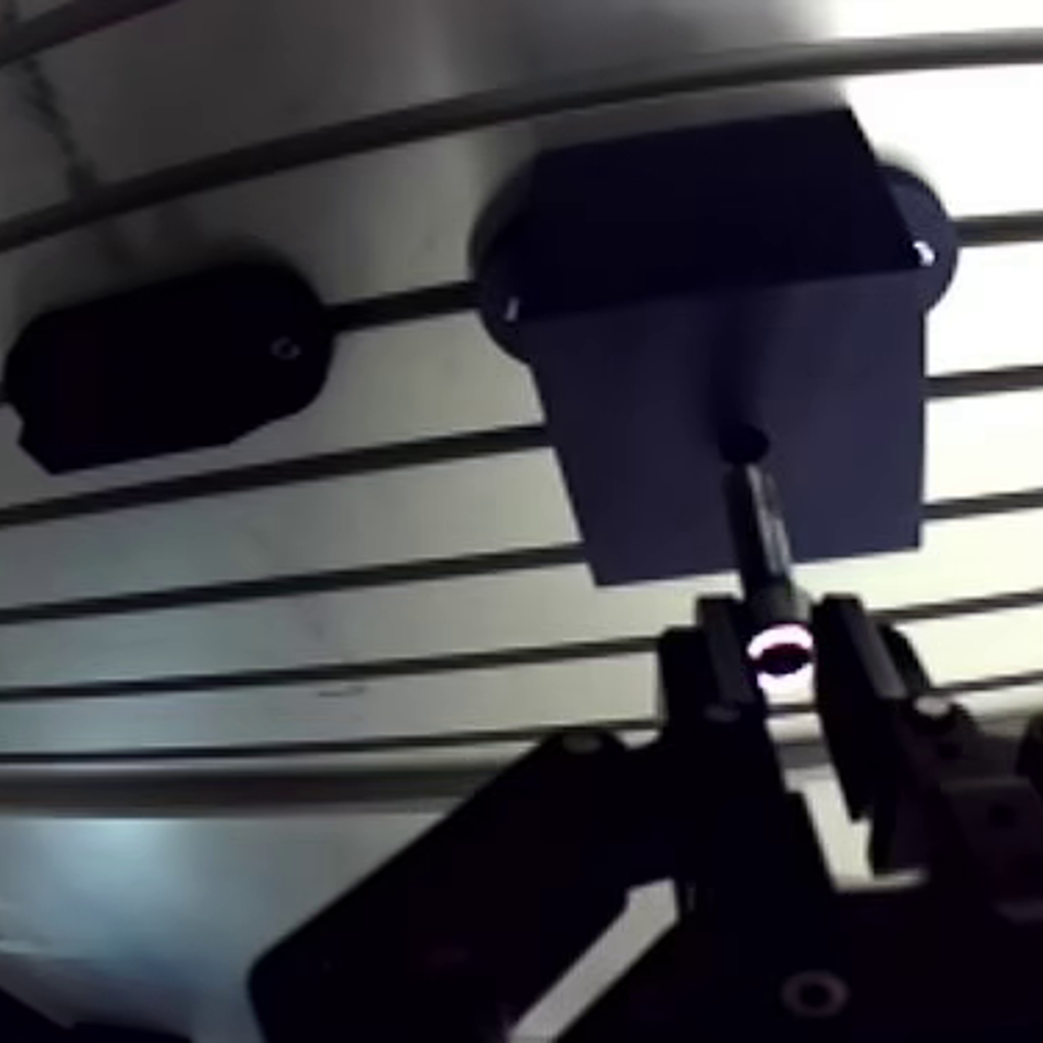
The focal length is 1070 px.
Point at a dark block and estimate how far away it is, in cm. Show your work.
Pixel: (697, 309)
Opposite edges: (530, 370), (923, 321)
Apparent size = √((923 - 530)² + (370 - 321)²) = 396 px
True size ≈ 7.3 cm
Distance from the camera = focal length · true size / apparent size = 1070 · 7.3 / 396 = 19.7 cm
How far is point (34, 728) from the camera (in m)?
0.431
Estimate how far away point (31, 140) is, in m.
0.230
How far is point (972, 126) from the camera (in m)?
0.226
